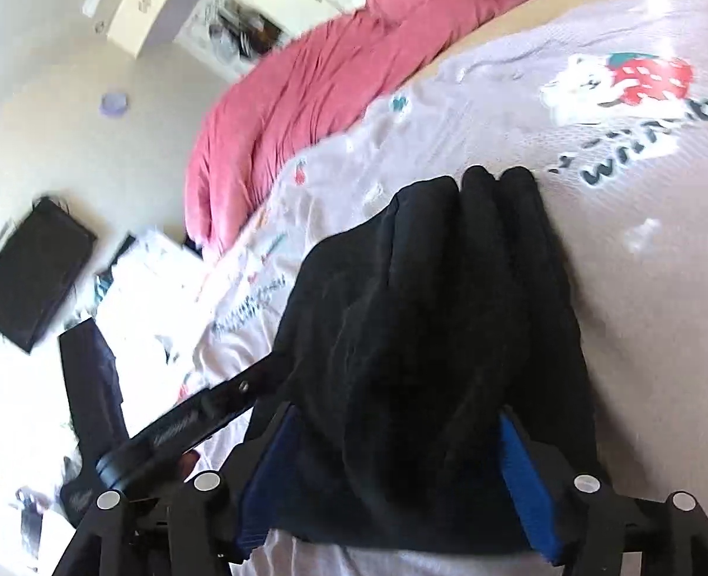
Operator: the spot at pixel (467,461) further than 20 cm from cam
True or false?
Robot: False
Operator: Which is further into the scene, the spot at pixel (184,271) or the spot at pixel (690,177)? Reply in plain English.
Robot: The spot at pixel (184,271) is farther.
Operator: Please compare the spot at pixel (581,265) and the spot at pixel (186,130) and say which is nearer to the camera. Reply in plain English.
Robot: The spot at pixel (581,265), I think.
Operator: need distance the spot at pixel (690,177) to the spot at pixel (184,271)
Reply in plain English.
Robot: Approximately 196.9 cm.
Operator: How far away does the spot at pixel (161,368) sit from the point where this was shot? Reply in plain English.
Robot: 148.3 cm.
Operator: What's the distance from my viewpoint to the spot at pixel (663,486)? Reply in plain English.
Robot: 7.7 cm.
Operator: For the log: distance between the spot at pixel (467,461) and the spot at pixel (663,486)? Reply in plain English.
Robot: Just about 7.7 cm.
